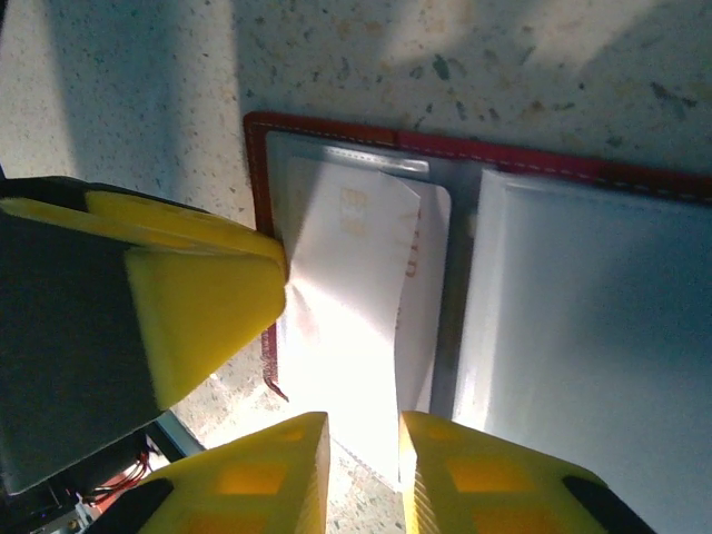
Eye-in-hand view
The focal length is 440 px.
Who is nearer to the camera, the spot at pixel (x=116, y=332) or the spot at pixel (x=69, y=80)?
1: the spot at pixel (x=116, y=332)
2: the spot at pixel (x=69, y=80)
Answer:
1: the spot at pixel (x=116, y=332)
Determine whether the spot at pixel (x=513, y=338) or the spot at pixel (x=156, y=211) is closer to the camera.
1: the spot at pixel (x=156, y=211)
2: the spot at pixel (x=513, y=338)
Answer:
2: the spot at pixel (x=513, y=338)
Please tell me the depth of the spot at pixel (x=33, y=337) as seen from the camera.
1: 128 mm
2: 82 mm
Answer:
2: 82 mm
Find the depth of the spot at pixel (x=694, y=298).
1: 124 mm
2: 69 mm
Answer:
2: 69 mm
